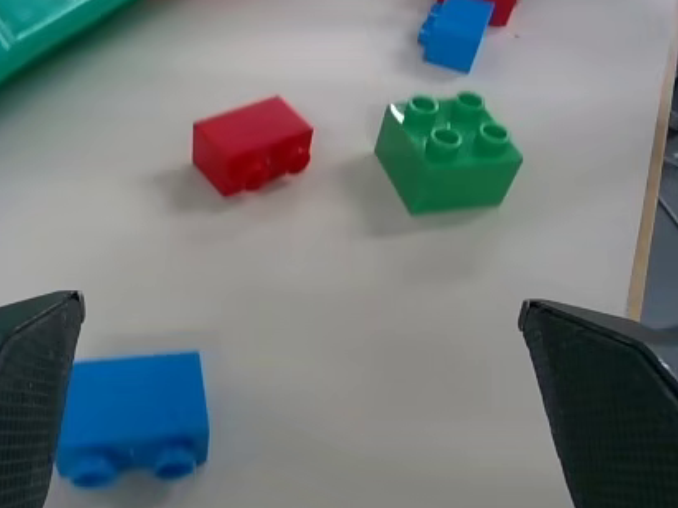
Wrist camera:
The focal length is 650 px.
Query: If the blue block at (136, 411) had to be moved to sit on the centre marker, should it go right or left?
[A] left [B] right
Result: [B]
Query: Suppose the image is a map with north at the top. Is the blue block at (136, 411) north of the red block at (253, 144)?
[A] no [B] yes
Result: [A]
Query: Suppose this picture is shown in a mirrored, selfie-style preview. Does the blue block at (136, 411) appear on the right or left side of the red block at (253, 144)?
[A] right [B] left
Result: [A]
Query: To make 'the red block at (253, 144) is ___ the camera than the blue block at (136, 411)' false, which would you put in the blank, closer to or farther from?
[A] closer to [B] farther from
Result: [A]
